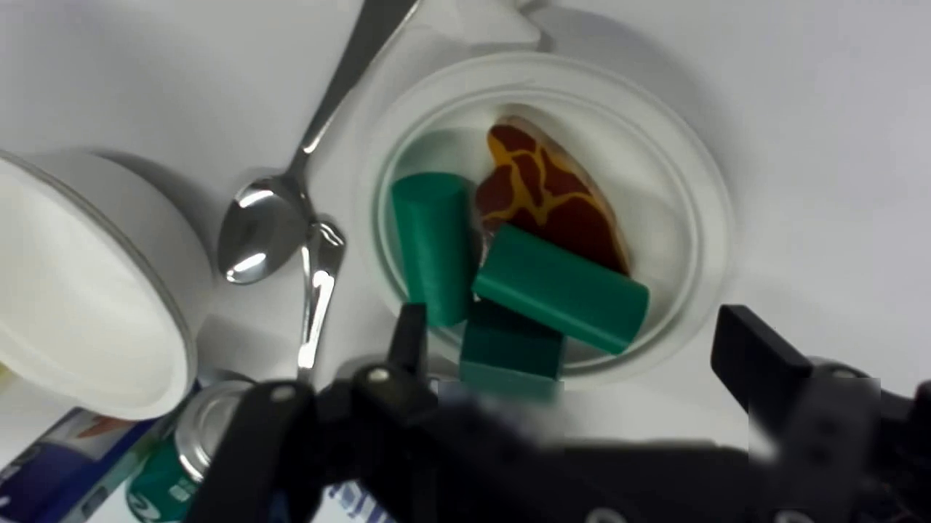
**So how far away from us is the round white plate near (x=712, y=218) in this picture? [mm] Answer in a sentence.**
From the lens, the round white plate near (x=712, y=218) is about 201 mm away.

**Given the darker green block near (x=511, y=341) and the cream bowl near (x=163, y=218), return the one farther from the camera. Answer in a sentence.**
Ranking the darker green block near (x=511, y=341) and the cream bowl near (x=163, y=218) by depth, the farther comes out as the cream bowl.

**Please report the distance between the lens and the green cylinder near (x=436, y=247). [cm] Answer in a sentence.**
From where the picture was taken, the green cylinder near (x=436, y=247) is about 21.3 cm away.

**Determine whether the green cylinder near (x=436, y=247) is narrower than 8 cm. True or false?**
true

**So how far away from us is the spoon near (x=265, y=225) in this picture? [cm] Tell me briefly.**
The spoon near (x=265, y=225) sits 25.0 cm from the camera.

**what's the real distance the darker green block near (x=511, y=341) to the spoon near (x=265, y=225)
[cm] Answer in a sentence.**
Measured in 3D, the distance from the darker green block near (x=511, y=341) to the spoon near (x=265, y=225) is 12.7 cm.

